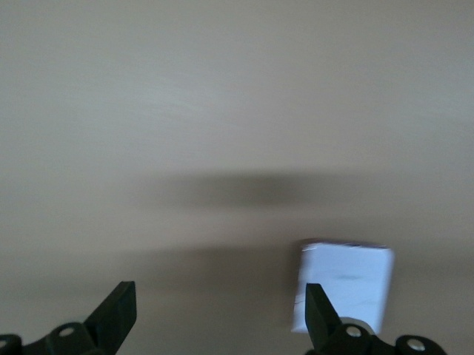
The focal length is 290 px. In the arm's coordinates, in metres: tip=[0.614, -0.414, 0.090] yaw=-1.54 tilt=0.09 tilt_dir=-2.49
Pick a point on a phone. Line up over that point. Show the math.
Phone: pixel (352, 271)
Where the gripper would land: (222, 230)
Gap right in the picture ≈ 0.116 m
Gap up in the picture ≈ -0.038 m
Picture right, in the arm's axes = (cos(yaw), sin(yaw)) = (cos(-1.54), sin(-1.54)) = (0.031, -1.000)
Picture up, in the arm's axes = (-sin(yaw), cos(yaw)) = (1.000, 0.031)
Move = gap right × picture right + gap up × picture up = 0.116 × (0.031, -1.000) + (-0.038) × (1.000, 0.031) = (-0.034, -0.117) m
Target = tip + move = (0.614, -0.414) + (-0.034, -0.117) = (0.580, -0.531) m
Distance to move = √((-0.034)² + (-0.117)²) = 0.122 m
Already lined up (within 0.02 m)? 0.122 ≥ 0.02, so no
